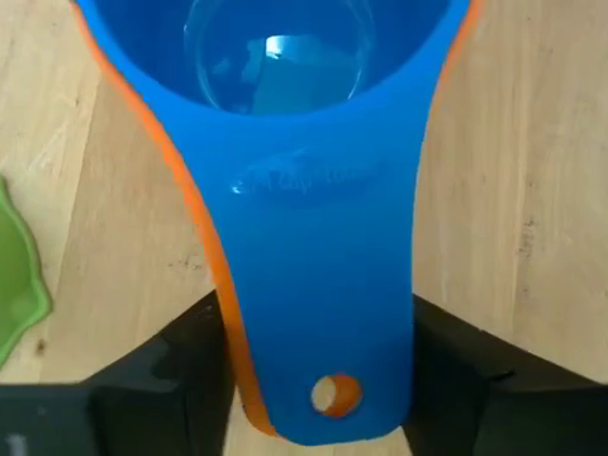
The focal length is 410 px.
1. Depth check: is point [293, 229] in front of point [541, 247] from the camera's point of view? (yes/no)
yes
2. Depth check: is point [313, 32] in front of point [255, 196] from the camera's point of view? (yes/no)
no
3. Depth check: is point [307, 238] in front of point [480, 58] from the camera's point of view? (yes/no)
yes
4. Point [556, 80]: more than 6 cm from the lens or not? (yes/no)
yes
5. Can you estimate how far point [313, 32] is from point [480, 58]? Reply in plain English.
That's roughly 5.6 cm.
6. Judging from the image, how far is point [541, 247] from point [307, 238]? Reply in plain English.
roughly 8.7 cm
